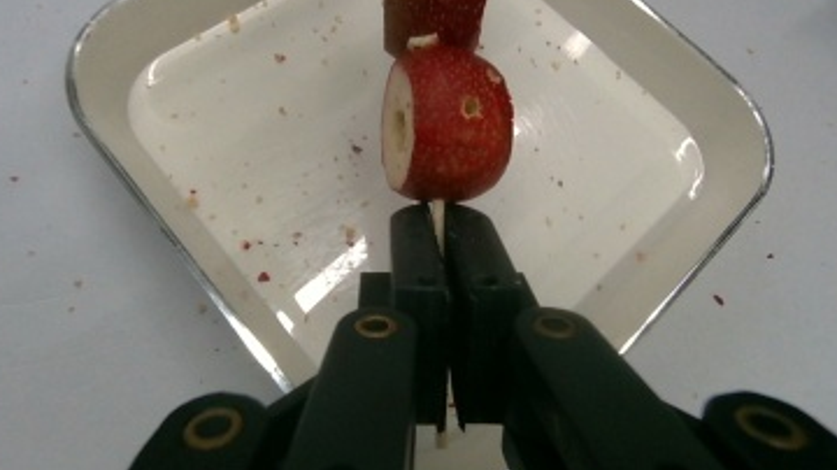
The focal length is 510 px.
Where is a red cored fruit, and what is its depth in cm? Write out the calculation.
Location: (447, 122)
Edges: (447, 47), (447, 198)
Size in pixels = 198 - 47 = 151 px
Actual size ~ 2.8 cm
Distance from the camera = focal length * actual size / size in pixels = 510 * 2.8 / 151 = 9.5 cm
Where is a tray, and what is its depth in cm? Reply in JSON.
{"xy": [231, 61], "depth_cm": 14.8}
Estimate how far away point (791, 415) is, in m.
0.06
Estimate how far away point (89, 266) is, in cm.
12.4
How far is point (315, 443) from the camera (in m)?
0.05
